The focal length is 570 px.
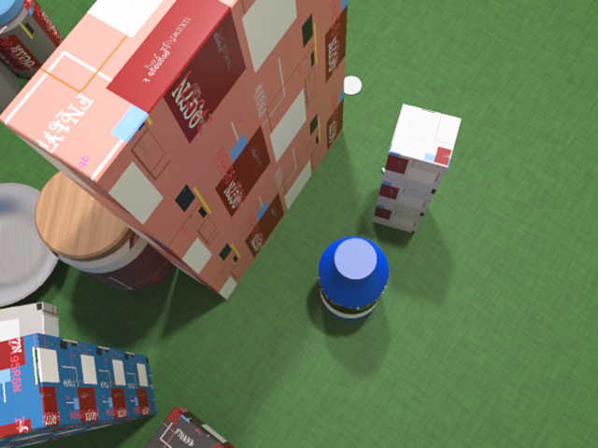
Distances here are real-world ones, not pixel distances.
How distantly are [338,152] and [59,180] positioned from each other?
10.44 inches

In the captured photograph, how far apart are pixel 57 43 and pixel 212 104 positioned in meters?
0.393

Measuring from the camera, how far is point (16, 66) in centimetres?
59.7

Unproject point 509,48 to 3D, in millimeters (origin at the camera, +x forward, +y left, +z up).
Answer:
(602, -221, 185)

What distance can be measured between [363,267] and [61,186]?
240 millimetres

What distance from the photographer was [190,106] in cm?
27.8

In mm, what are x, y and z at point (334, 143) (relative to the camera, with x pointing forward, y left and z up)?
(582, -36, 82)

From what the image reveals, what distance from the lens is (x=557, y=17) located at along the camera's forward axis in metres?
0.609

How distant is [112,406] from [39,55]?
1.228 ft

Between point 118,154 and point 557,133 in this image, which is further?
point 557,133

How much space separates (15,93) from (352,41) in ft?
1.195

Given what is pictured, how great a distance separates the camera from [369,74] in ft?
1.976

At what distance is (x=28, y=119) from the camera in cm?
25.1

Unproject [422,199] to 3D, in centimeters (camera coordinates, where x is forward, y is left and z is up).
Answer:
(45.9, -9.9, 2.0)

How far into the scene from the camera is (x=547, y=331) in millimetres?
518

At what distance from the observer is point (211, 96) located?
292mm

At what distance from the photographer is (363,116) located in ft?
1.932

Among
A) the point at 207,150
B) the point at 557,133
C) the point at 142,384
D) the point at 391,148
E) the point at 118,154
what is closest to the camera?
the point at 118,154

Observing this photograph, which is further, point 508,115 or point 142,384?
point 508,115

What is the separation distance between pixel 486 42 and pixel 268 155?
0.319 meters

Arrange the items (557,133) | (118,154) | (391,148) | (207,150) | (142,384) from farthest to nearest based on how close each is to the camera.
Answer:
1. (557,133)
2. (142,384)
3. (391,148)
4. (207,150)
5. (118,154)

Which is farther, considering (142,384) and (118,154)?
(142,384)

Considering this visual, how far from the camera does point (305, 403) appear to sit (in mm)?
512
